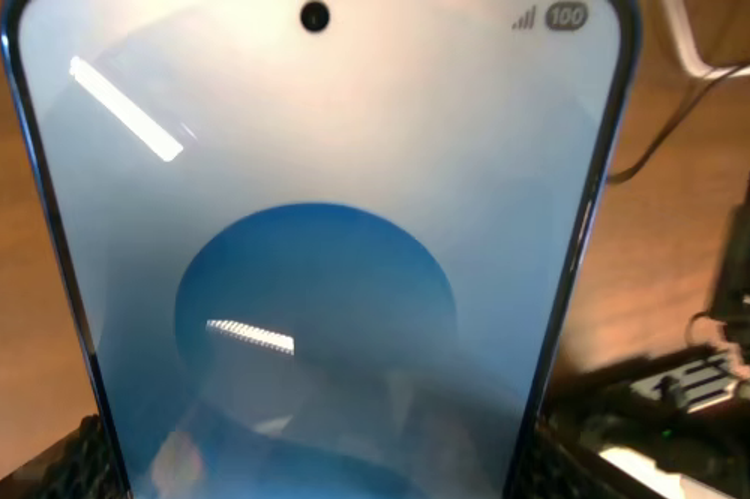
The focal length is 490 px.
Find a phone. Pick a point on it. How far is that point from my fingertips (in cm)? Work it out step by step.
Where the fingertips would meet: at (315, 443), depth ≈ 9.5 cm
Phone: at (321, 162), depth ≈ 6.5 cm
Ahead = object depth − fingertip depth = 6.5 − 9.5 = -3.0 cm
Right of the fingertips ≈ 0.1 cm
Down from the fingertips ≈ -4.8 cm
Total distance = √(ahead² + right² + down²) = √((-3.0)² + 0.1² + (-4.8)²) = 5.7 cm
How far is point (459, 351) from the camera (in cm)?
7.7
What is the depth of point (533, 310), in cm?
7.3
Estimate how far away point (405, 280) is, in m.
0.072
